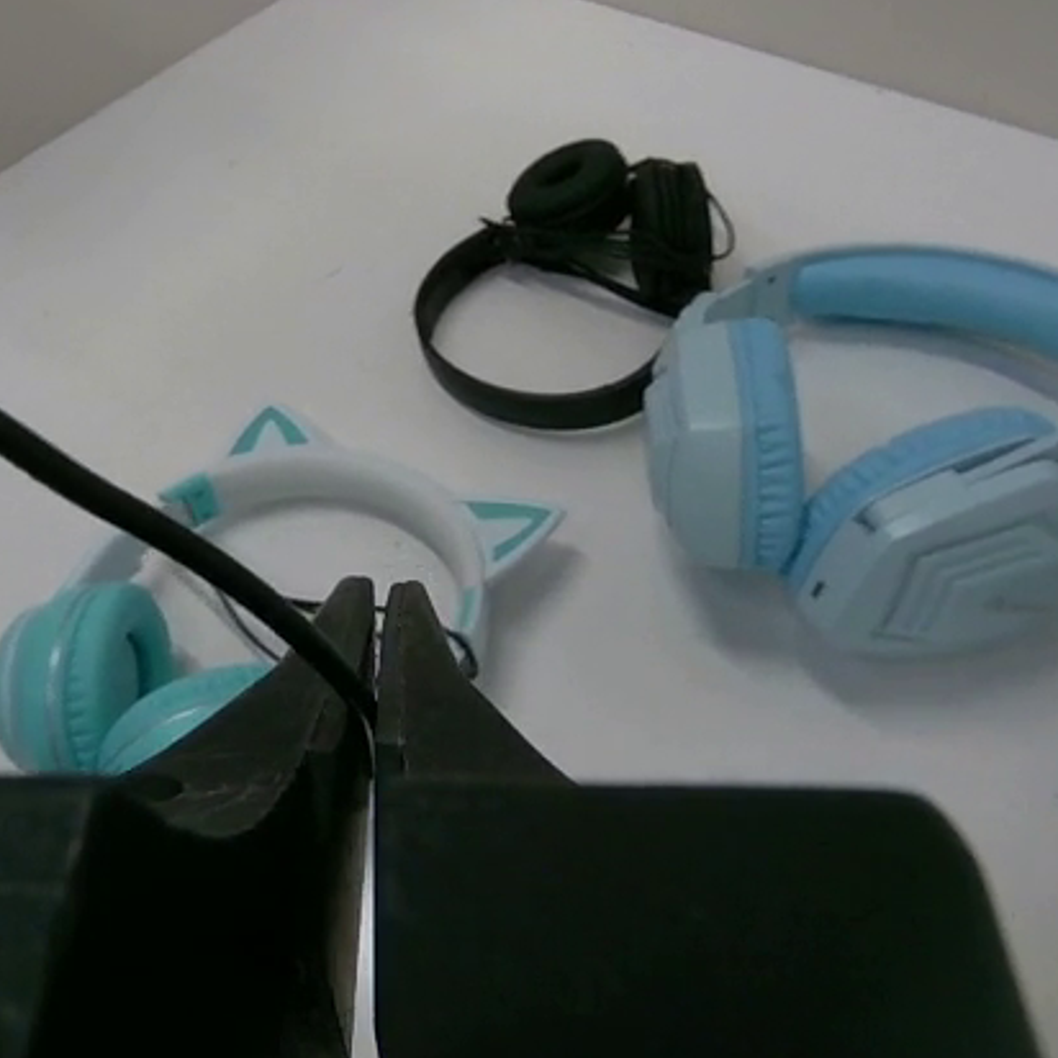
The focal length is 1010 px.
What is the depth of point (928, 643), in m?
0.357
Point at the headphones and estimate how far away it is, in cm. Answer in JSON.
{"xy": [977, 522], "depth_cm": 32.7}
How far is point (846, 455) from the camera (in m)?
0.455
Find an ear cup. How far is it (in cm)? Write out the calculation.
Pixel: (173, 712)
Opposite edges: (95, 763), (240, 666)
Apparent size = sqrt((240 - 95)**2 + (763 - 666)**2) = 174 px
Real size ~ 6.2 cm
Depth = focal length * real size / apparent size = 1010 * 6.2 / 174 = 36.0 cm
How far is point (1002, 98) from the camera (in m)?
0.568
